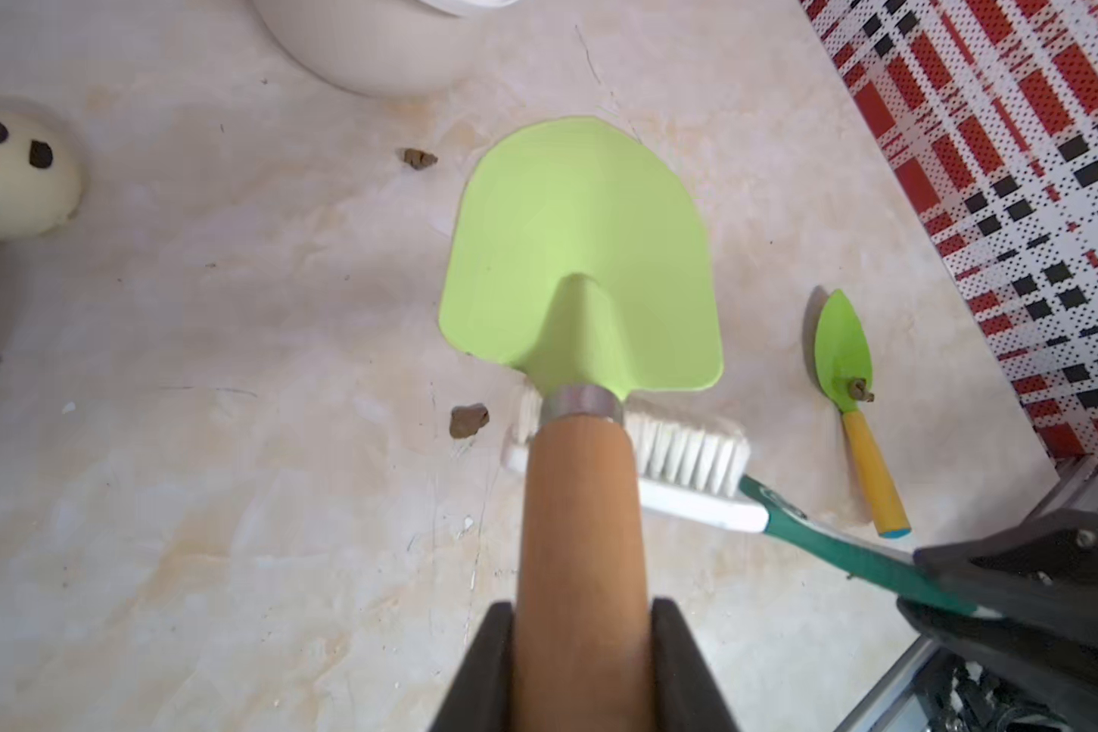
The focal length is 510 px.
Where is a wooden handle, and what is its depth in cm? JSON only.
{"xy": [583, 699], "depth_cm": 6.9}
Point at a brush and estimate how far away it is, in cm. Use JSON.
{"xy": [694, 453], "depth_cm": 16.5}
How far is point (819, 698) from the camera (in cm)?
38.4
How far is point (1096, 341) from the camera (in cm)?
57.5
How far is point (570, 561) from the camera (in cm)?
8.2
